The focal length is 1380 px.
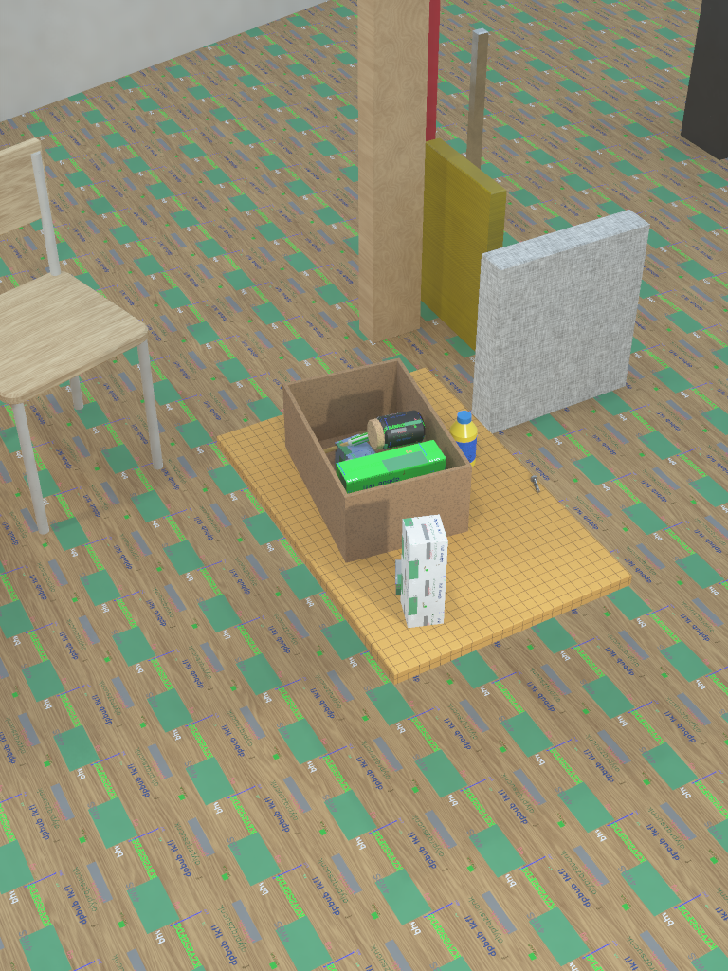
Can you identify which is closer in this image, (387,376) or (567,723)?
(387,376)

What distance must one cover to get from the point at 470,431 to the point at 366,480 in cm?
30.5

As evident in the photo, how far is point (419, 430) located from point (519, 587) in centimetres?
38.1

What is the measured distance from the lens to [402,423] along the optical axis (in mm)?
2751

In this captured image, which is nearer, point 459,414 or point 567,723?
point 459,414

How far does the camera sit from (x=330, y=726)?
315.0 centimetres

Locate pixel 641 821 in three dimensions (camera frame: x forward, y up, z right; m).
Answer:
(2.954, -0.721, 0.595)

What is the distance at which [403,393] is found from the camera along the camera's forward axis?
2.917 metres

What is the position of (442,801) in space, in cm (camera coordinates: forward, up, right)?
(299.4, -68.7, 17.0)

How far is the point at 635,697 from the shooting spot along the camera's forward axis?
321.5 centimetres

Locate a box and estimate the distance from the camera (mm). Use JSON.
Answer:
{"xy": [424, 570], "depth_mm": 2462}

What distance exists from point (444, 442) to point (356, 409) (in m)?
0.282

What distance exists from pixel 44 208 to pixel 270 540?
1054mm

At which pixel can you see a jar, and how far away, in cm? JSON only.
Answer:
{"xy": [396, 430], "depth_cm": 274.5}

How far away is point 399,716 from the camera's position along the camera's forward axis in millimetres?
3173

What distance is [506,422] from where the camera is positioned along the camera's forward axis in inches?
155.70

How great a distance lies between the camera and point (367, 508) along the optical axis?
8.572 ft

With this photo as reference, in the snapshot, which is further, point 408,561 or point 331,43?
point 331,43

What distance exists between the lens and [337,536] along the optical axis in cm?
269.4
